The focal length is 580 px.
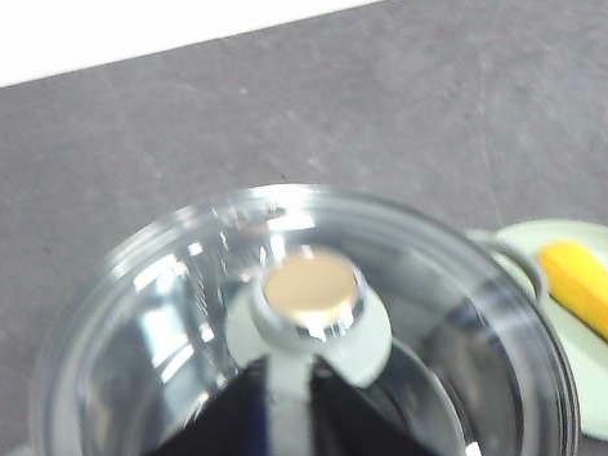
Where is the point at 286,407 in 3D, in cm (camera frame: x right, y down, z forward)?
(-0.7, 7.3, 23.5)

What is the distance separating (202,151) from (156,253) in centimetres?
29.9

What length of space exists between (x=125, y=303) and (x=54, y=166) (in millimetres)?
330

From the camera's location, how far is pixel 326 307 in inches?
8.76

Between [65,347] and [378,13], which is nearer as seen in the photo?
[65,347]

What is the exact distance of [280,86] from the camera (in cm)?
69.3

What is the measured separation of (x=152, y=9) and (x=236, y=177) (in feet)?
0.87

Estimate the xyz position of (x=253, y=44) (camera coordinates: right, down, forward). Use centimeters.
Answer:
(-6.6, -23.5, 76.3)

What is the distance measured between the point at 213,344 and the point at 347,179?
0.917ft

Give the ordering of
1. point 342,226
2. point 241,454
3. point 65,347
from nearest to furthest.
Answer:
point 241,454
point 65,347
point 342,226

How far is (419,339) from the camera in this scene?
35.5cm

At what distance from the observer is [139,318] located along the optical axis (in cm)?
31.4

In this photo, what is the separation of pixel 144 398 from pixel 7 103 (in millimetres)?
486

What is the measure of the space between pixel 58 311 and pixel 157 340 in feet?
0.58

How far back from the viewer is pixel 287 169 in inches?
23.11

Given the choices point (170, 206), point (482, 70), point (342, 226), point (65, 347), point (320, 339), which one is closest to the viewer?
point (320, 339)

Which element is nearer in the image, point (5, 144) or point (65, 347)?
point (65, 347)

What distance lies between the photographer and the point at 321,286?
230 mm

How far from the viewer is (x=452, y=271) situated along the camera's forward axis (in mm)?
330

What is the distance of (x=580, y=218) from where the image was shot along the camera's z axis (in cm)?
54.6

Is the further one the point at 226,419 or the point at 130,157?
the point at 130,157

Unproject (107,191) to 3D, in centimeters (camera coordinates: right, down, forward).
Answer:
(-18.8, -3.5, 55.9)

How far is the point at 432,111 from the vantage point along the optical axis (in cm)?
66.5
